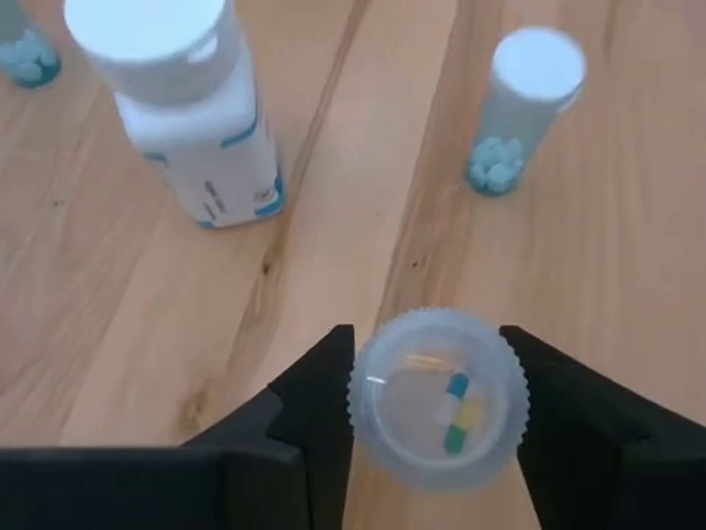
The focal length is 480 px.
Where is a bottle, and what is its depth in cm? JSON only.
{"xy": [165, 49], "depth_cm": 10.9}
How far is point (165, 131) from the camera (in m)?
0.12
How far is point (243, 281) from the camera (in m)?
0.18
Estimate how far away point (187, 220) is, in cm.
18.3
